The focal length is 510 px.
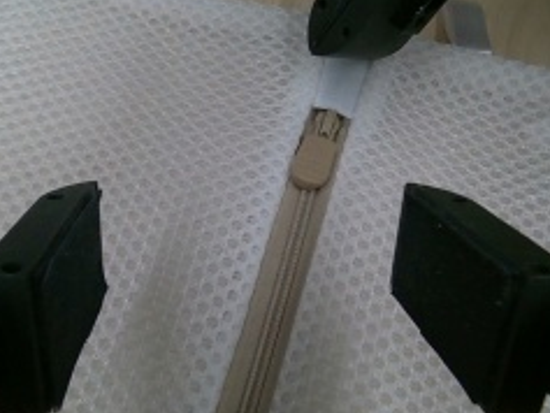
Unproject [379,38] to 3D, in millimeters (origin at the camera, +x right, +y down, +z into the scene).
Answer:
(25, -42, 129)

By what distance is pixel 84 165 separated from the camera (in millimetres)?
136

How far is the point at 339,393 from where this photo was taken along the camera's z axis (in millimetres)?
125

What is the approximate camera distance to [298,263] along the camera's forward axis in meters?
0.14

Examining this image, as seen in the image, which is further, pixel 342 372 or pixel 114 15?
pixel 114 15

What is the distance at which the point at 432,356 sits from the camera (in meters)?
0.13

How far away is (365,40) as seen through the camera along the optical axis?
0.421 ft

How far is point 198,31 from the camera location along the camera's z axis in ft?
0.53

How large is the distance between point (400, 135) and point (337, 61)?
1.24 inches

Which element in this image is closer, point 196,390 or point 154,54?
point 196,390

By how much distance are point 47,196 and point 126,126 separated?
0.06 meters

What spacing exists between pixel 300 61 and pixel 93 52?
0.211ft

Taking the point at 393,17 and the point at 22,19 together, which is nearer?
the point at 393,17

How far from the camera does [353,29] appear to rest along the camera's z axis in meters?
0.13

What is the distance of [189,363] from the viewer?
0.398 feet

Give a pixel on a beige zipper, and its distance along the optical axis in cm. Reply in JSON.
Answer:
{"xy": [281, 288], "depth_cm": 13.2}

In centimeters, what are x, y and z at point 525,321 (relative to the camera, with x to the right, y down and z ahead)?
(3.4, 1.6, 7.2)

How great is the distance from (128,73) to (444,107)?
0.10 m
